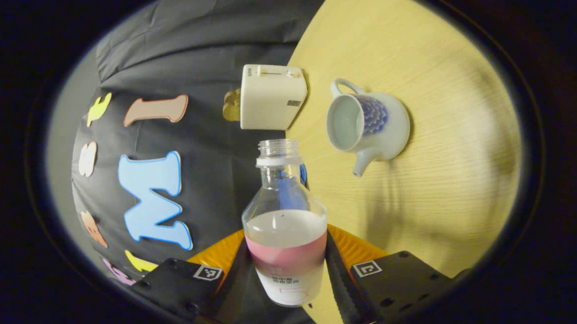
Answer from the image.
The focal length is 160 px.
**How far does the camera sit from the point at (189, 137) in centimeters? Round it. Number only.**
44

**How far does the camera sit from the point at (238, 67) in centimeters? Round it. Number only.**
54

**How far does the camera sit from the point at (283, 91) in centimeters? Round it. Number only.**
34

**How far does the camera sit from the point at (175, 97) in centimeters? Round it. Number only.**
46

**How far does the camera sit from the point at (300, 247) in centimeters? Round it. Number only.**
9

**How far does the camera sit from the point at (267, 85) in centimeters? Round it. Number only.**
32

